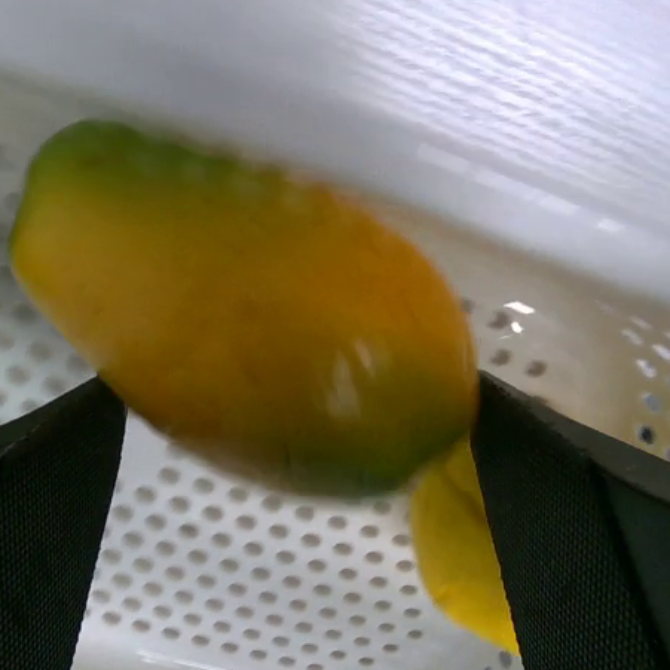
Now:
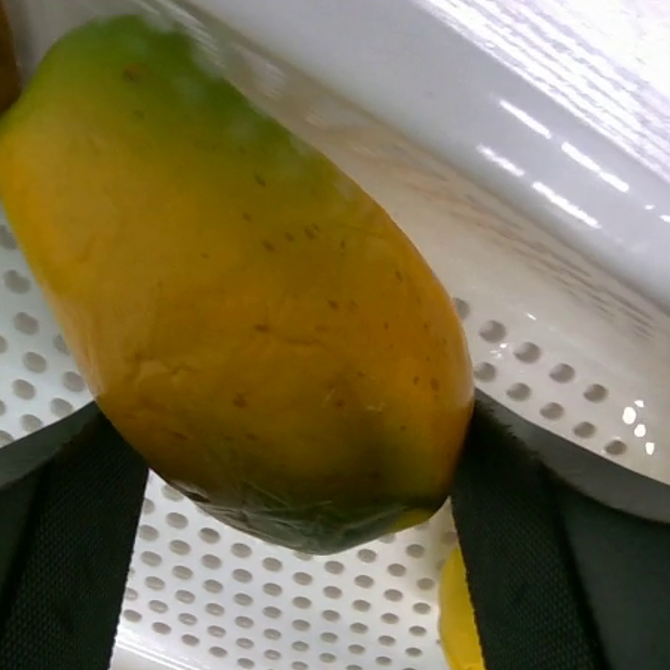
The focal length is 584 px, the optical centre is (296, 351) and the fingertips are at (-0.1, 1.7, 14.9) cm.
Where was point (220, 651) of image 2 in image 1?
[227, 642]
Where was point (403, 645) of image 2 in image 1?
[400, 607]
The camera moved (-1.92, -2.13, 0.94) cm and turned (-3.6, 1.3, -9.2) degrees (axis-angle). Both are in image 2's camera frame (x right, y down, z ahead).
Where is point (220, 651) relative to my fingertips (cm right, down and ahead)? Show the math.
In image 1: (227, 642)
Lens distortion: small
With the camera's turn undone = (227, 642) rotated by (3.6, -1.3, 9.2) degrees = (174, 583)
Parallax in y = 583 − 651 = -68 px
Pixels from centre = 583 − 351 = 232 px
Depth = (focal length × move down − pixels from centre × move ahead) ÷ parallax = (584 × (-2.13) − 232 × 0.94) ÷ (-68) = (-1243.92 − 218.08) ÷ (-68) = -1462 ÷ (-68) = 21.5 cm
Right of the camera ≈ -2.8 cm
Down from the camera ≈ 11.2 cm
Offset = (right, down, depth) − fingertips = (-2.8, 11.2, 21.5) − (-0.1, 1.7, 14.9) = (-2.7, 9.5, 6.6) cm
If I closed now, would that point be between the fingertips? no
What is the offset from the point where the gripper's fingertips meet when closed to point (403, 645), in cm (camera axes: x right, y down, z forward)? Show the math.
In image 1: (400, 607)
Lens distortion: small
With the camera's turn undone = (400, 607) rotated by (3.6, -1.3, 9.2) degrees = (346, 576)
Parallax in y = 576 − 645 = -69 px
Pixels from centre = 576 − 351 = 225 px
Depth = (focal length × move down − pixels from centre × move ahead) ÷ parallax = (584 × (-2.13) − 225 × 0.94) ÷ (-69) = (-1243.92 − 211.5) ÷ (-69) = -1455.42 ÷ (-69) = 21.1 cm
Right of the camera = (x − centre x) × depth ÷ focal length = (403 − 296) × 21.1 ÷ 584 = 3.9 cm
Down from the camera = (y − centre y) × depth ÷ focal length = (645 − 351) × 21.1 ÷ 584 = 10.6 cm
Offset = (right, down, depth) − fingertips = (3.9, 10.6, 21.1) − (-0.1, 1.7, 14.9) = (4.0, 8.9, 6.2) cm
If I closed now, would that point be between the fingertips? no
